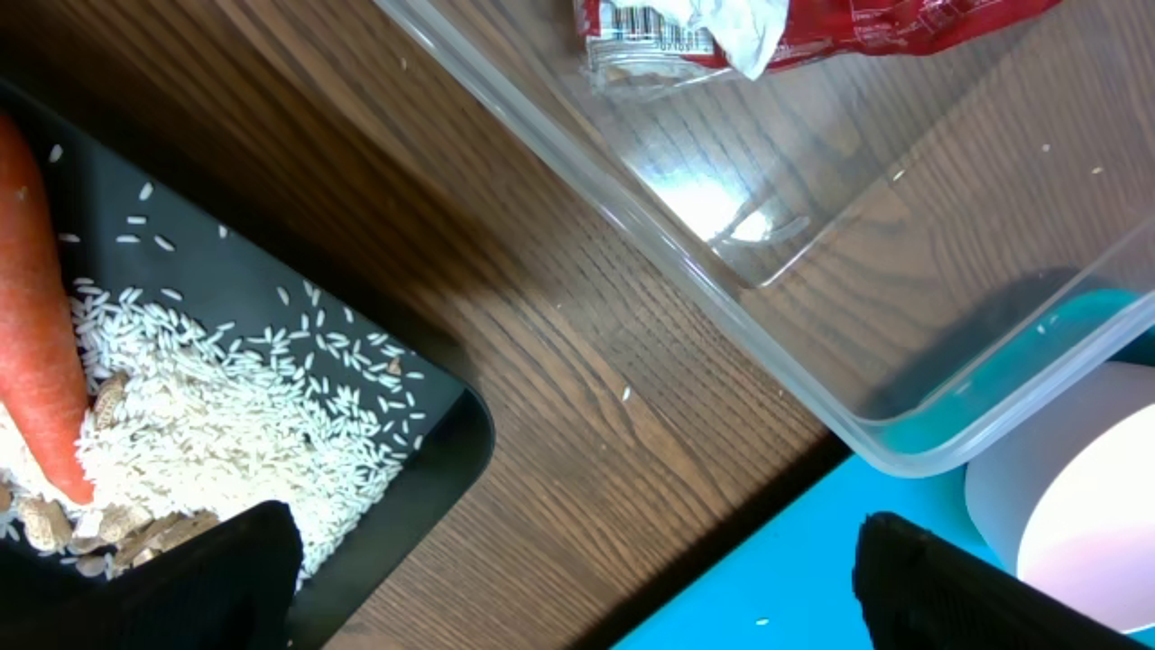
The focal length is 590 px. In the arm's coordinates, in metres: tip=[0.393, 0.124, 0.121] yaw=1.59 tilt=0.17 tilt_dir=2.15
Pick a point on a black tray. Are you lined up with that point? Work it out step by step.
Black tray: at (452, 434)
Where the gripper would land: (527, 297)
Error right in the picture ≈ -0.030 m
Error up in the picture ≈ -0.047 m
Picture right, in the arm's axes = (cos(yaw), sin(yaw)) = (cos(1.59), sin(1.59)) = (-0.019, 1.000)
Picture up, in the arm's axes = (-sin(yaw), cos(yaw)) = (-1.000, -0.019)
Move = error right × picture right + error up × picture up = -0.030 × (-0.019, 1.000) + (-0.047) × (-1.000, -0.019) = (0.048, -0.029) m
Goal = tip + move = (0.393, 0.124) + (0.048, -0.029) = (0.441, 0.095) m
Length of the move = √(0.048² + (-0.029)²) = 0.056 m
Lined up (within 0.02 m)? 0.056 ≥ 0.02, so no
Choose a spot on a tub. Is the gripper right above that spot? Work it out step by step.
Tub: at (867, 271)
Where the gripper would land: (527, 297)
Error right in the picture ≈ 0.130 m
Error up in the picture ≈ 0.008 m
Picture right, in the arm's axes = (cos(yaw), sin(yaw)) = (cos(1.59), sin(1.59)) = (-0.019, 1.000)
Picture up, in the arm's axes = (-sin(yaw), cos(yaw)) = (-1.000, -0.019)
Move = error right × picture right + error up × picture up = 0.130 × (-0.019, 1.000) + 0.008 × (-1.000, -0.019) = (-0.010, 0.130) m
Goal = tip + move = (0.393, 0.124) + (-0.010, 0.130) = (0.383, 0.254) m
Length of the move = √((-0.010)² + 0.130²) = 0.130 m
Lined up (within 0.02 m)? 0.130 ≥ 0.02, so no
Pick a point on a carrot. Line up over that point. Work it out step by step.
Carrot: at (36, 309)
Where the gripper would land: (527, 297)
Error right in the picture ≈ -0.146 m
Error up in the picture ≈ 0.008 m, after correcting for the viewing angle (in raw pixels, the point is below the landing spot)
Picture right, in the arm's axes = (cos(yaw), sin(yaw)) = (cos(1.59), sin(1.59)) = (-0.019, 1.000)
Picture up, in the arm's axes = (-sin(yaw), cos(yaw)) = (-1.000, -0.019)
Move = error right × picture right + error up × picture up = -0.146 × (-0.019, 1.000) + 0.008 × (-1.000, -0.019) = (-0.005, -0.146) m
Goal = tip + move = (0.393, 0.124) + (-0.005, -0.146) = (0.388, -0.022) m
Length of the move = √((-0.005)² + (-0.146)²) = 0.146 m
Lined up to begin with (within 0.02 m)? 0.146 ≥ 0.02, so no
